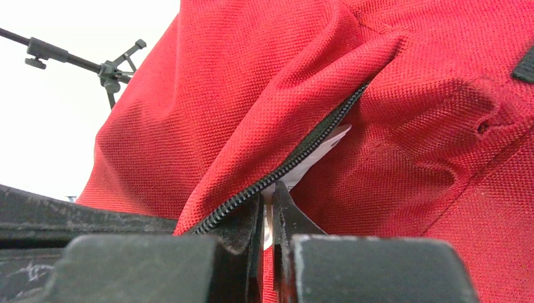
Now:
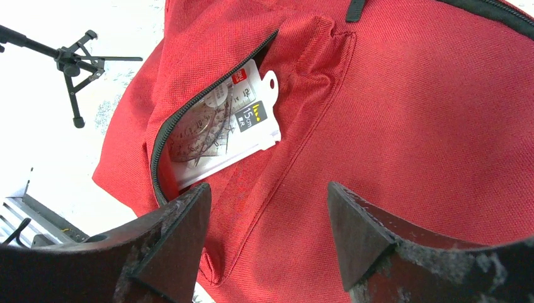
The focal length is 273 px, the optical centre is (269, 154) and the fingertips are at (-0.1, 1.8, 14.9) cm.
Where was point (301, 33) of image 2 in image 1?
[414, 98]
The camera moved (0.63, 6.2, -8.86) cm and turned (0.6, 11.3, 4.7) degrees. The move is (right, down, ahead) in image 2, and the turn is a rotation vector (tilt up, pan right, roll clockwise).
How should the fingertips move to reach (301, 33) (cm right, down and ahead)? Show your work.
Match in image 1: (414, 98)
Lens distortion: small
With the camera's turn undone = (414, 98) rotated by (-0.6, -11.3, -4.7) degrees = (346, 96)
Parallax in y = 96 - 33 = 63 px
Pixels from centre = 96 - 154 = -58 px
Depth = (focal length * move down - pixels from centre * move ahead) / parallax = (273 * 6.2 - (-58) * (-8.86)) / 63 = (1692.6 - 513.88) / 63 = 1178.72 / 63 = 18.7 cm
Right of the camera = (x - centre x) * depth / focal length = (301 - 269) * 18.7 / 273 = 2.2 cm
Down from the camera = (y - centre y) * depth / focal length = (33 - 154) * 18.7 / 273 = -8.3 cm
From the fingertips = (right, down, depth) - fingertips = (2.2, -8.3, 18.7) - (-0.1, 1.8, 14.9) = (2.3, -10.1, 3.8) cm
Between the fingers? no
